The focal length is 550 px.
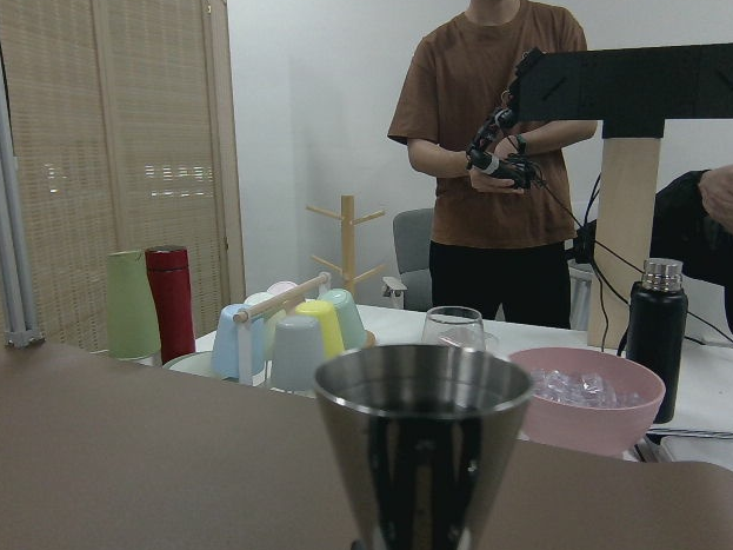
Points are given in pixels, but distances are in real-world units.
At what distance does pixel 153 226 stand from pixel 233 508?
141.9 cm

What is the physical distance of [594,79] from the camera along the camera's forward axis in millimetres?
970

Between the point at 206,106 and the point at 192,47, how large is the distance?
18.3 cm

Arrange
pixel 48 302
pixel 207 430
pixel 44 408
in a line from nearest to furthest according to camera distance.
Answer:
1. pixel 207 430
2. pixel 44 408
3. pixel 48 302

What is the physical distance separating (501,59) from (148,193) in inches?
42.75

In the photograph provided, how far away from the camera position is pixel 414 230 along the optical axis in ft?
7.191

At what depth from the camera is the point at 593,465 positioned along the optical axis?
48.0 cm

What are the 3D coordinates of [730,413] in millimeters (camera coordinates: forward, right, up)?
(793, 533, -204)

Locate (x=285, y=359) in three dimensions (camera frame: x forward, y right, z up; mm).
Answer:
(687, -102, -106)

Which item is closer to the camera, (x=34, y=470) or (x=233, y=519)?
(x=233, y=519)

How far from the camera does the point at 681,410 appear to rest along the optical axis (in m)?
0.805

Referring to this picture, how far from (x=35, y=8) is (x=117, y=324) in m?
0.915

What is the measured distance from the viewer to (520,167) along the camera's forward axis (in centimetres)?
126.2

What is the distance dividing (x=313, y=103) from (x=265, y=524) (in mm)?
2409

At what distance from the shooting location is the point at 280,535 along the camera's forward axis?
1.310 ft

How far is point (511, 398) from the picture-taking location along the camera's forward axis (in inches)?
5.31

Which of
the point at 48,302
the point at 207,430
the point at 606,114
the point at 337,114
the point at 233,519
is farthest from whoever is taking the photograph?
the point at 337,114

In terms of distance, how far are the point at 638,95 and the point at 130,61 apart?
52.15 inches

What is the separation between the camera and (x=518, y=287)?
1533 mm

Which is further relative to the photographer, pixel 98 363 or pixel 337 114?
pixel 337 114

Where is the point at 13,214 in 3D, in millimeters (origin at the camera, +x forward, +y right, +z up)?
(731, -470, 80)

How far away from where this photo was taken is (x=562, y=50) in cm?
142.1

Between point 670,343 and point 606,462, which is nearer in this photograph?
point 606,462
